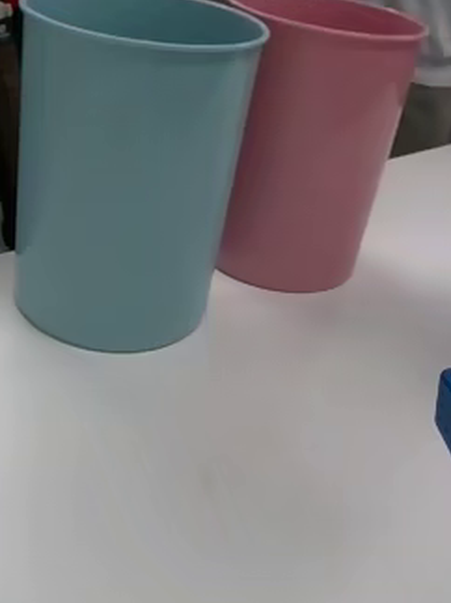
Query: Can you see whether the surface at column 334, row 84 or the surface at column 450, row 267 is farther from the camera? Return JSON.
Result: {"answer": "surface at column 450, row 267"}
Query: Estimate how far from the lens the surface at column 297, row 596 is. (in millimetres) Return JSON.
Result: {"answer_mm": 376}
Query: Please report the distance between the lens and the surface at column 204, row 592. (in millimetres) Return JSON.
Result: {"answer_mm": 365}
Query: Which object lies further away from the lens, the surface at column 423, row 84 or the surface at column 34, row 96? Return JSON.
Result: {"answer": "surface at column 423, row 84"}
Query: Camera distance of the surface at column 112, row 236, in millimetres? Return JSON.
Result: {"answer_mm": 443}
